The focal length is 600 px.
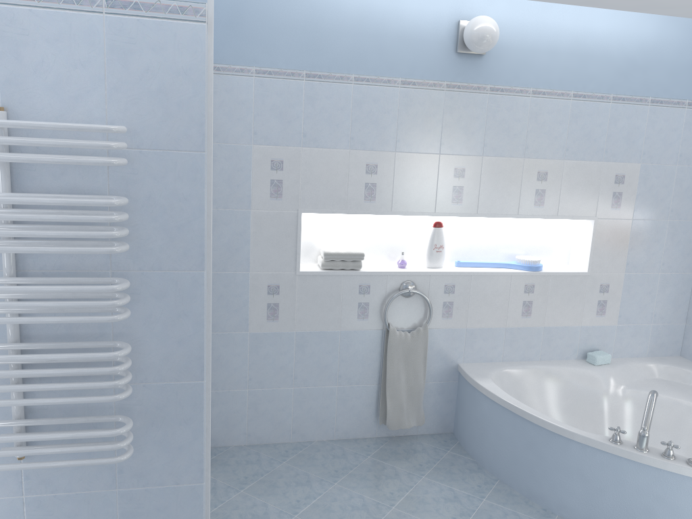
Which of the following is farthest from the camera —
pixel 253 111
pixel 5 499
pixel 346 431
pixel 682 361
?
pixel 682 361

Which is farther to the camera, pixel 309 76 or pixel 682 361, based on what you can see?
pixel 682 361

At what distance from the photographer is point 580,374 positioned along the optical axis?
11.8 ft

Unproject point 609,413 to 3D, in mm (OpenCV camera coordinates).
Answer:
(1539, 903, 3504)

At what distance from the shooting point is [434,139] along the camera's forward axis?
325cm

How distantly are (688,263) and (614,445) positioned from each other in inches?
65.8

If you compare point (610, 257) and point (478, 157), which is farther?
point (610, 257)

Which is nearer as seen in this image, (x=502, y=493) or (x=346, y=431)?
(x=502, y=493)

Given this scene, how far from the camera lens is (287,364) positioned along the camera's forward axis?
3.34 metres

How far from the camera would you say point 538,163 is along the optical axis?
3.41 m

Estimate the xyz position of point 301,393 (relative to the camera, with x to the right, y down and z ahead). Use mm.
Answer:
(-254, 758, 3387)

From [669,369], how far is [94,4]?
3698 millimetres

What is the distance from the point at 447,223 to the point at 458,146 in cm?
50

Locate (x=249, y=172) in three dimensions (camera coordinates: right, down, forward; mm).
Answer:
(-498, -446, 3076)

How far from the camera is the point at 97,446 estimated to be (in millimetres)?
1602

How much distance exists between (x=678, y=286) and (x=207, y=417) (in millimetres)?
3145

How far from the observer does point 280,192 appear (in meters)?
3.13

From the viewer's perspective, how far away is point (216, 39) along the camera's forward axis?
2917mm

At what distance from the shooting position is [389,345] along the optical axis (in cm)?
337

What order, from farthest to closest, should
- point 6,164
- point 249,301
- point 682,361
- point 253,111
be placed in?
point 682,361 > point 249,301 > point 253,111 > point 6,164

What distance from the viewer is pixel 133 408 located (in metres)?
1.74

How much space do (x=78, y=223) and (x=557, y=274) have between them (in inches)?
110

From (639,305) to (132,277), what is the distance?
321cm
